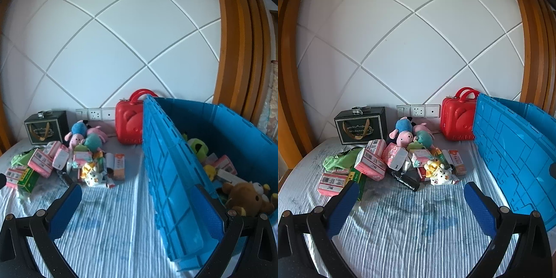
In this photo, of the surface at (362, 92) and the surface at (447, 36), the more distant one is the surface at (362, 92).
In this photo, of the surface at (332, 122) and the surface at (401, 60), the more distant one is the surface at (332, 122).
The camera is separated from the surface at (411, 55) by 19.1 inches.
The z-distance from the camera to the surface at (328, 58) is 16.9 inches.
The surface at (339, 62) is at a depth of 18.4 inches.
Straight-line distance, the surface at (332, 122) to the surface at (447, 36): 27.3 inches.
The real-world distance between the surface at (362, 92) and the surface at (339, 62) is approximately 8.1 inches.
